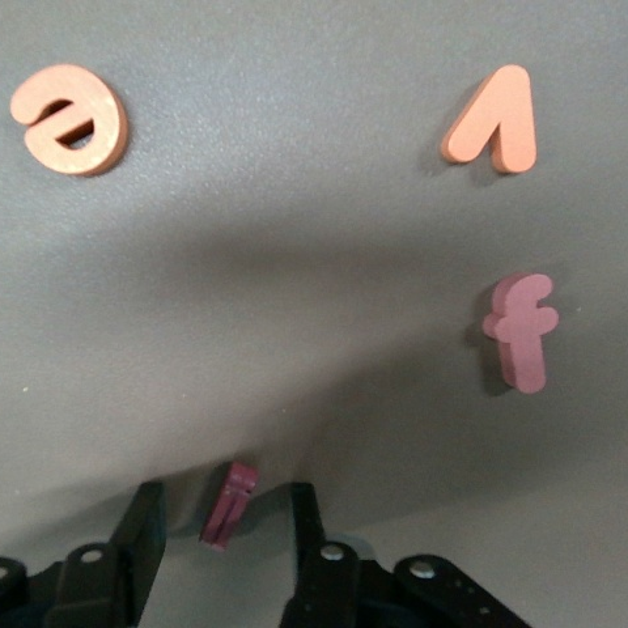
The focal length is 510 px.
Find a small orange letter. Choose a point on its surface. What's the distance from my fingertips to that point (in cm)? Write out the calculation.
Where the fingertips would meet: at (226, 511), depth ≈ 16.4 cm
Small orange letter: at (66, 105), depth ≈ 12.6 cm
Ahead = object depth - fingertip depth = 12.6 - 16.4 = -3.8 cm
Right of the fingertips ≈ -3.8 cm
Down from the fingertips ≈ -11.6 cm
Distance = √(ahead² + right² + down²) = √((-3.8)² + (-3.8)² + (-11.6)²) = 12.8 cm
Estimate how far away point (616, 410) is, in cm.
14.9
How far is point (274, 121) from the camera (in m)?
0.130
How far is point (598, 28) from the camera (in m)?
0.127
